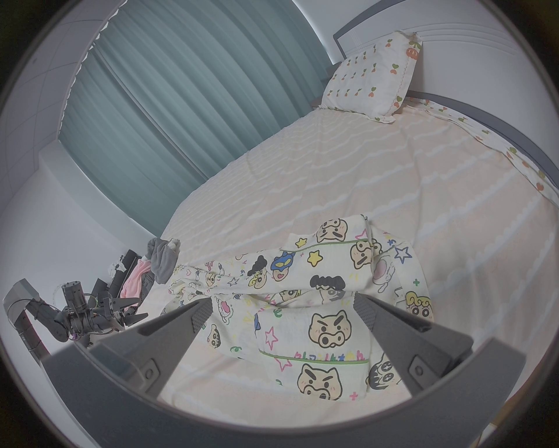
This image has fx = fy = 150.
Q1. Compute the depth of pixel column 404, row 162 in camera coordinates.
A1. around 250 millimetres

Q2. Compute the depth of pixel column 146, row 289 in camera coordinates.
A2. around 584 millimetres

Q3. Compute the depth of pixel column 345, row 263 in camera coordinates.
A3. around 183 millimetres

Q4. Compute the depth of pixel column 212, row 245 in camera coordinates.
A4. around 469 millimetres

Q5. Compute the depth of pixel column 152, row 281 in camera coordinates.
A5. around 607 millimetres

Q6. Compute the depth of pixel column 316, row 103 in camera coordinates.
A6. around 1114 millimetres

